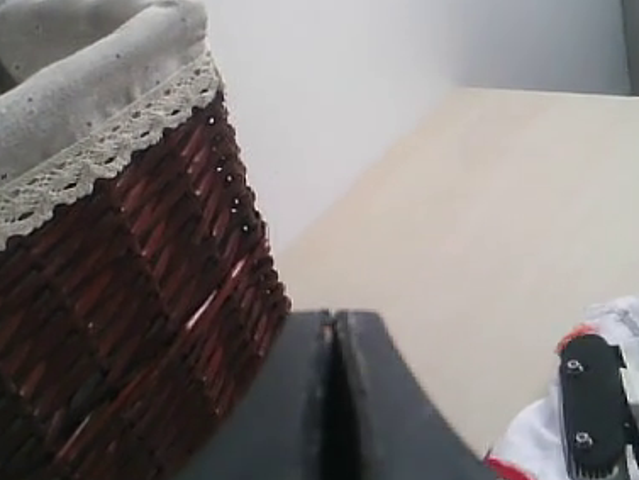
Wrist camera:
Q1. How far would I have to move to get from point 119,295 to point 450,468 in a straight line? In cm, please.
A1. About 34.7 cm apart.

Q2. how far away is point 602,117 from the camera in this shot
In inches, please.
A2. Point 602,117 sits about 35.5 in away.

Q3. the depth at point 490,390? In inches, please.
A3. It's about 24.9 in away.

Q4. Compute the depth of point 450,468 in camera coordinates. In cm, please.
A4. Somewhere near 8.0 cm.

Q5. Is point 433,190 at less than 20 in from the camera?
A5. No

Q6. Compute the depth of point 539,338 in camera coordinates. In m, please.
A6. It's 0.660 m away.

